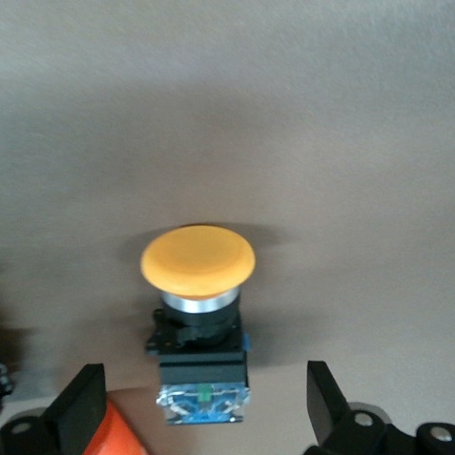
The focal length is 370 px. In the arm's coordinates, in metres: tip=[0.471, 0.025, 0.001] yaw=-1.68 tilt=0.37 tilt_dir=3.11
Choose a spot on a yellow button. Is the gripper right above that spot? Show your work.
Yellow button: at (195, 261)
Going straight down, the gripper lands at: (207, 372)
Gap right in the picture ≈ -0.002 m
Gap up in the picture ≈ 0.064 m
Picture right, in the arm's axes = (cos(yaw), sin(yaw)) = (cos(-1.68), sin(-1.68)) = (-0.109, -0.994)
Picture up, in the arm's axes = (-sin(yaw), cos(yaw)) = (0.994, -0.109)
Move = gap right × picture right + gap up × picture up = -0.002 × (-0.109, -0.994) + 0.064 × (0.994, -0.109) = (0.064, -0.005) m
Target = tip + move = (0.471, 0.025) + (0.064, -0.005) = (0.535, 0.020) m
Length of the move = √(0.064² + (-0.005)²) = 0.064 m
Lined up (within 0.02 m)? 0.064 ≥ 0.02, so no
